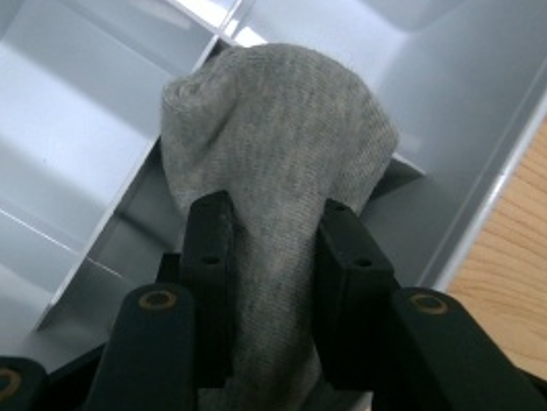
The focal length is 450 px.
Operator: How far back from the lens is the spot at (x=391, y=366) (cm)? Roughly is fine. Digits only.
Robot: 7
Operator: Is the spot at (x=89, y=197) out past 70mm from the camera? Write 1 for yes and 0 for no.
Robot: 1
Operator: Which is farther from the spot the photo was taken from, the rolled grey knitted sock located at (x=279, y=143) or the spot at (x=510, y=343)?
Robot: spot at (x=510, y=343)
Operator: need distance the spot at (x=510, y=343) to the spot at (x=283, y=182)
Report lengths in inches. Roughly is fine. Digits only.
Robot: 6
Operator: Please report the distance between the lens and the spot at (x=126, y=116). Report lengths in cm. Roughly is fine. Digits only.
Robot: 15
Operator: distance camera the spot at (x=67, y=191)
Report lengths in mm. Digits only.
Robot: 142
